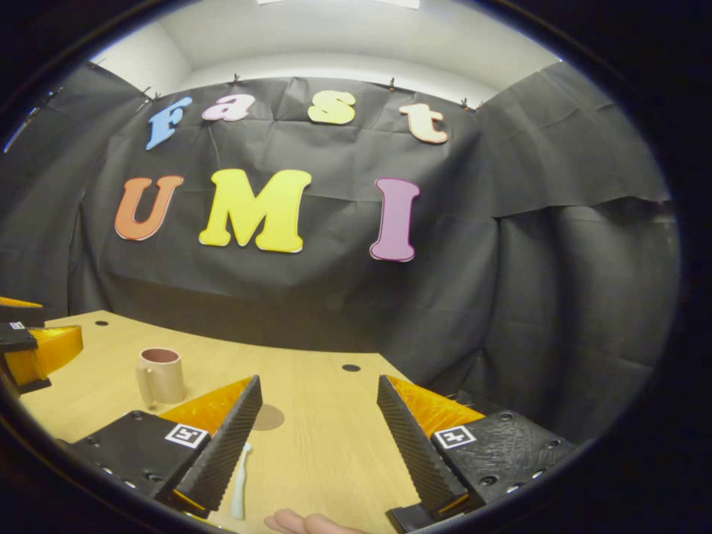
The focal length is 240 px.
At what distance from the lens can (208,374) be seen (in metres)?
0.421

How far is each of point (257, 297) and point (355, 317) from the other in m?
0.332

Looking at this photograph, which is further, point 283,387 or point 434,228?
point 434,228

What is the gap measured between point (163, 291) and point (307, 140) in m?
0.838

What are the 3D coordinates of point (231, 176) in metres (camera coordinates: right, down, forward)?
(-0.438, -0.377, 0.716)

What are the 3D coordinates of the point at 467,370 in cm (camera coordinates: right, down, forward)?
(45.1, 44.6, 77.6)

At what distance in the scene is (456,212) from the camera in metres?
0.801

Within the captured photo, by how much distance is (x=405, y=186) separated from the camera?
0.753 meters

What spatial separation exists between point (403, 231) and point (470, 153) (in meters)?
0.538

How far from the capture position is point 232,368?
48.8cm

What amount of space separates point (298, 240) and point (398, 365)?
60.8 cm

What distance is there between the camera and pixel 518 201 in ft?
2.230

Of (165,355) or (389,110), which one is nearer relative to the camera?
(165,355)

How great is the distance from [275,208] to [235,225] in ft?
0.494

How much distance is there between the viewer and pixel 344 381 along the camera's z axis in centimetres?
54.7

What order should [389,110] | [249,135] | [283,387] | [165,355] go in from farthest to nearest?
[389,110] > [249,135] > [283,387] > [165,355]

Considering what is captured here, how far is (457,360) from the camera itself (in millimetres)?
775

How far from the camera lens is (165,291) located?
2.063 feet

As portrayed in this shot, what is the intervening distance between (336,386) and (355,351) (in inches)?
11.21

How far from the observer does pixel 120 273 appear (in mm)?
575

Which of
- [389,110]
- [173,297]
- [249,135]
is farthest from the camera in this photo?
[389,110]

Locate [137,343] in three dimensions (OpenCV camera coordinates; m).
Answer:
(-0.622, 0.251, 0.434)

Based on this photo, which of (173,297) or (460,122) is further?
(460,122)
